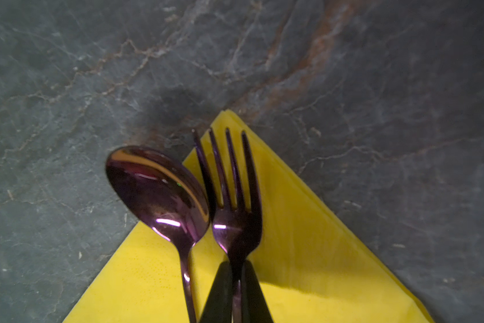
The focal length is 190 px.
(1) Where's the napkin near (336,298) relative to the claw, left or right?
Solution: Right
